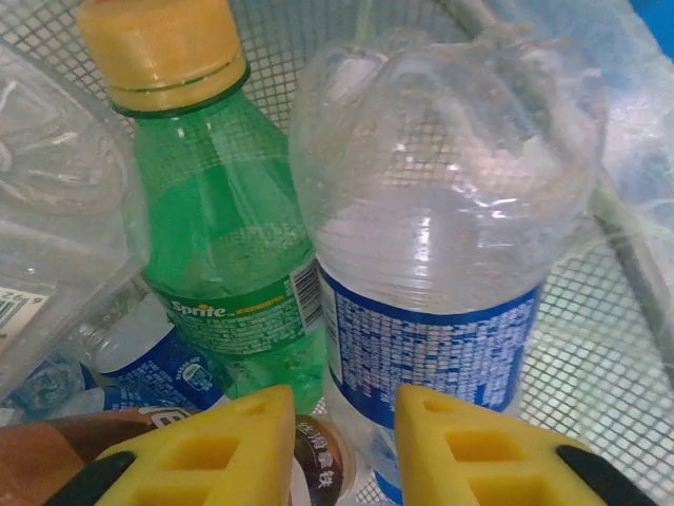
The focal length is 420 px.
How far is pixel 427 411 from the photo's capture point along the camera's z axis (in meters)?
0.076

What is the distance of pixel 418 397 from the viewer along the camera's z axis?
0.082 metres

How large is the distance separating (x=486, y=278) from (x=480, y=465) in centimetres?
4.1

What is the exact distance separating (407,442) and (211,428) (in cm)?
3.6

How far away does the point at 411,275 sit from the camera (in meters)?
0.090

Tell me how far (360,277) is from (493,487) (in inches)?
1.93

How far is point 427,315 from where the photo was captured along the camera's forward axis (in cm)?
9.1

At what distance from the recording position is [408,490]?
0.081 meters

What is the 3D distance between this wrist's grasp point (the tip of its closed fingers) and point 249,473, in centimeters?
3.8

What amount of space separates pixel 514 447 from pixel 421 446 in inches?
0.59

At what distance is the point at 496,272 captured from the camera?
8.9 centimetres

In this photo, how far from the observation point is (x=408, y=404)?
8.1 centimetres

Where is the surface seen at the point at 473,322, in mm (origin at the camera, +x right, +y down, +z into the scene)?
(30, 15, 91)

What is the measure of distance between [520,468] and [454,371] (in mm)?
39

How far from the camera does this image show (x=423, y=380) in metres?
0.100

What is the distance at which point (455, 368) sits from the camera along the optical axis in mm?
97

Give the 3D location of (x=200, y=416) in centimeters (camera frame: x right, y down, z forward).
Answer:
(-2.5, 3.0, 7.6)

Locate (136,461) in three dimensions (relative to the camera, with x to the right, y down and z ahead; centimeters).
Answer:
(-3.0, 3.1, 6.1)

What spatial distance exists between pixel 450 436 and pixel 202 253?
0.080 metres

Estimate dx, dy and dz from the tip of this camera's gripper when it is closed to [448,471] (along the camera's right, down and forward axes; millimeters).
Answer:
(14, -4, -35)
